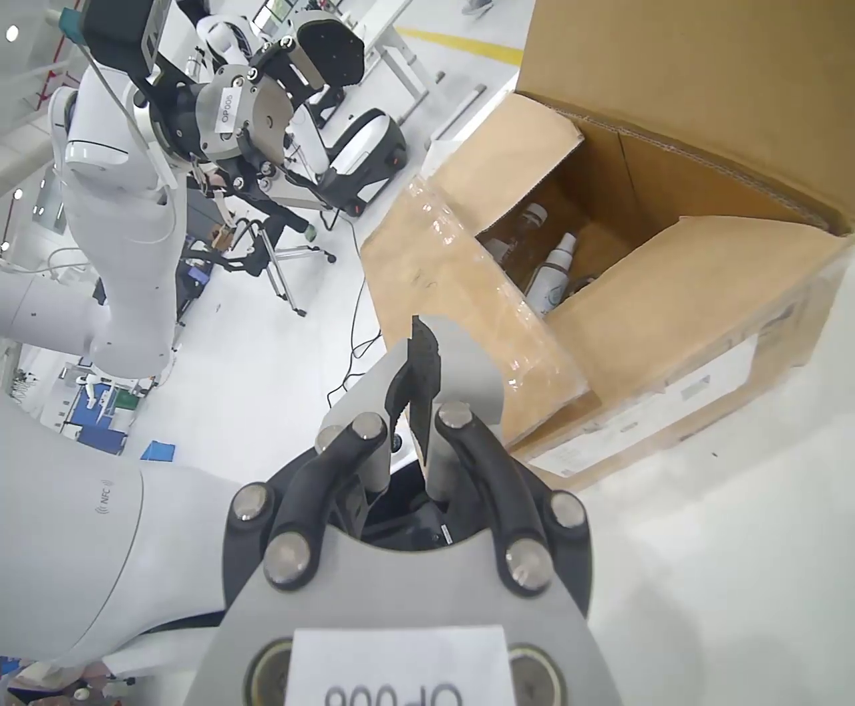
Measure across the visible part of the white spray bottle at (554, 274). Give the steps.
Physical size ≈ 3.4 cm
Edges: (539, 267), (568, 281)
Size in pixels = √((568 - 539)² + (281 - 267)²) = 32 px
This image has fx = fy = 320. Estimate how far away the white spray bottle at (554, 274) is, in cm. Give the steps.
Distance = focal length · physical size / size in pixels = 320 · 3.4 / 32 = 34.0 cm
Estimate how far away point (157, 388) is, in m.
4.202
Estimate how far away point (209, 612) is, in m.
0.355
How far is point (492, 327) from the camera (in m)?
0.199
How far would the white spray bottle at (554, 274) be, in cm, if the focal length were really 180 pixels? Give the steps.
Distance = focal length · physical size / size in pixels = 180 · 3.4 / 32 = 19.1 cm
